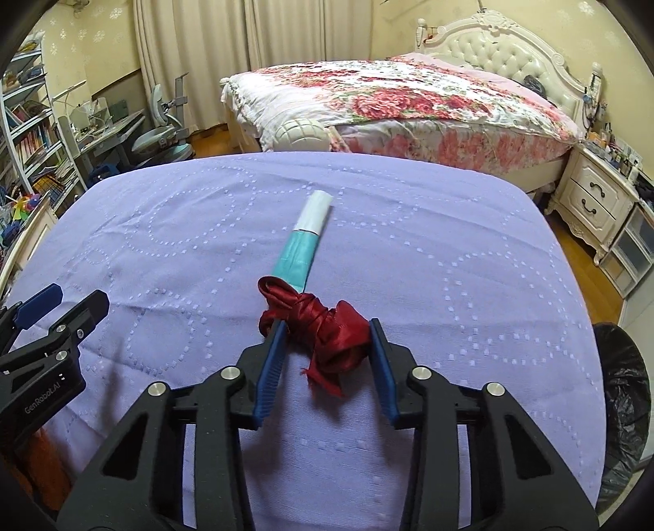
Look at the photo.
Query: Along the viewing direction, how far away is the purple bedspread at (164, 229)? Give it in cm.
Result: Approximately 20.1 cm.
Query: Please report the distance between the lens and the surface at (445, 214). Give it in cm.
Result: 19.2 cm or so.
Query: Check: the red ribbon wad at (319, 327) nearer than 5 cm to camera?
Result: Nope
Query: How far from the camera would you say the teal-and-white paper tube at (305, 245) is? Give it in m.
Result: That's 0.165 m.
